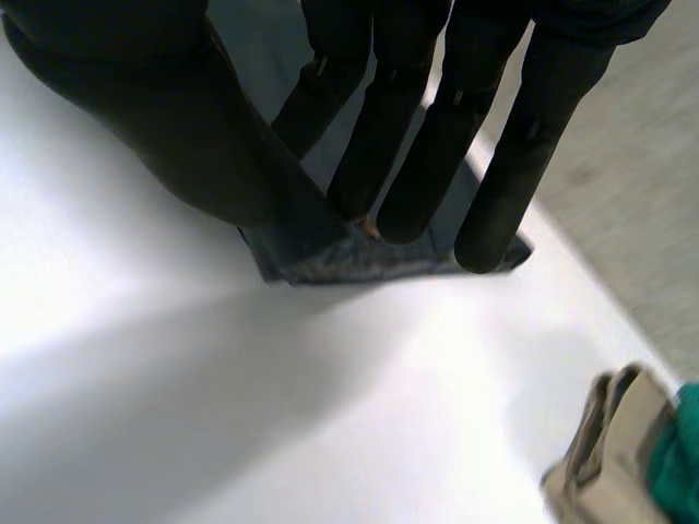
Question: Can you tell me whether the surface at (570, 173) or the surface at (351, 405) is closer to the camera?
Answer: The surface at (351, 405)

Question: How far is it from the surface at (316, 454) over to the surface at (528, 384)?
Answer: 20.7 cm

Question: At what distance from the camera does the surface at (92, 341) appear?
Answer: 20.0 cm

